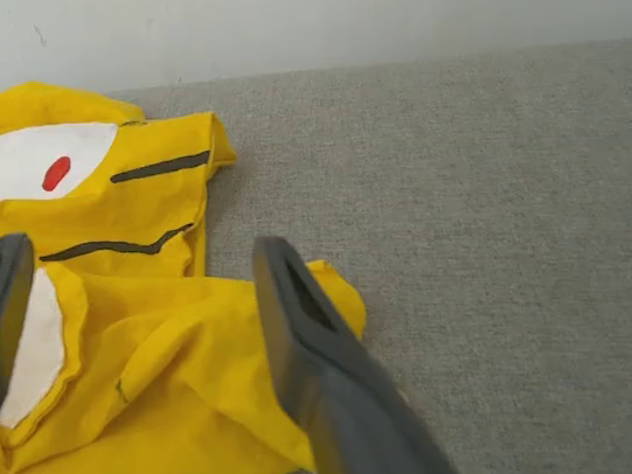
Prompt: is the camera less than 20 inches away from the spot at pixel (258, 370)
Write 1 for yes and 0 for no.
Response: 1

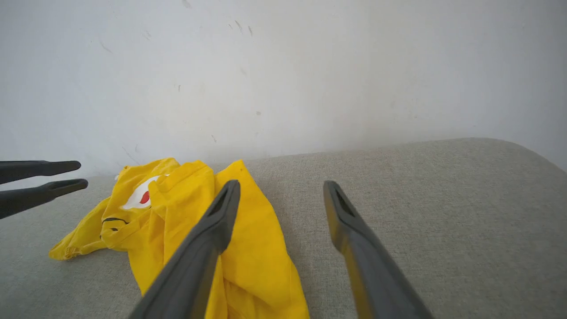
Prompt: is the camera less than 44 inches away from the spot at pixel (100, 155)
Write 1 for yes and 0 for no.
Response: 1

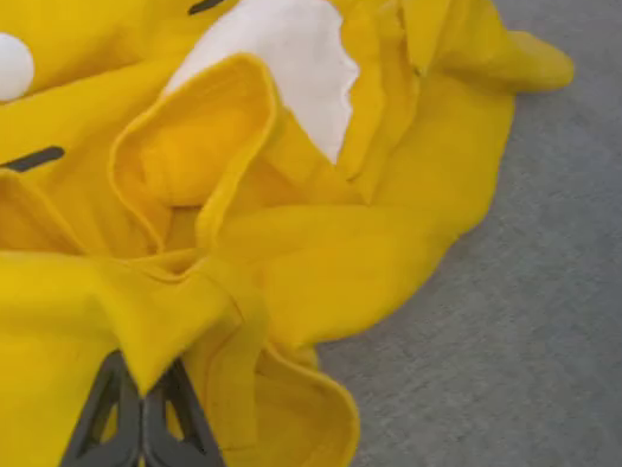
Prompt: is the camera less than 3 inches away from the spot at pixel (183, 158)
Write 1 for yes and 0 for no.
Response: 0

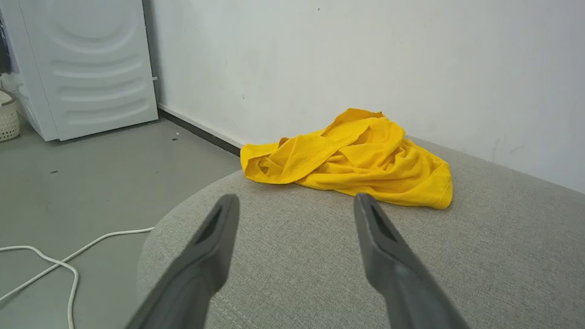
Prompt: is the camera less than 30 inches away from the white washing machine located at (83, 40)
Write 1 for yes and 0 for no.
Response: 0

